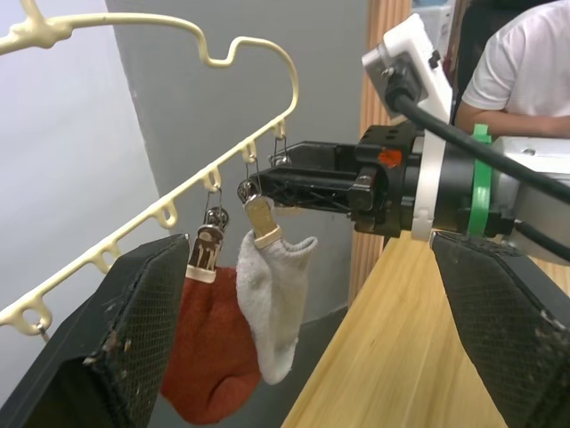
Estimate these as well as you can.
Question: Would you say pixel 450,291 or pixel 151,266 is farther from the camera?
Answer: Pixel 450,291.

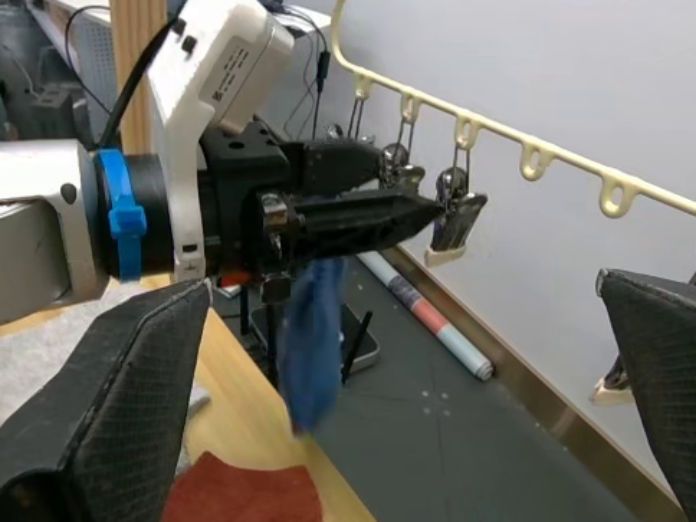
Question: Would you say pixel 204,174 or pixel 233,342 is farther from the camera?
Answer: Pixel 233,342.

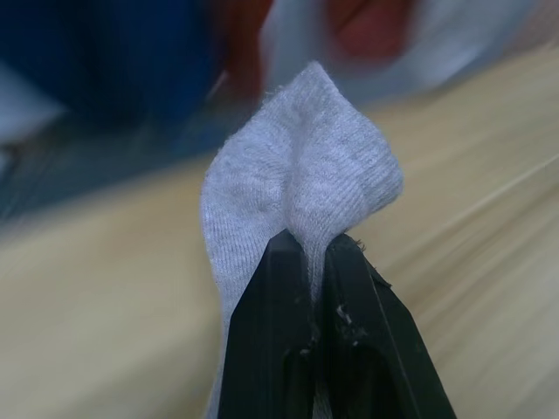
Question: Would you say pixel 458,397 or the light grey sock at 301,196 is farther from the camera?
Answer: Pixel 458,397.

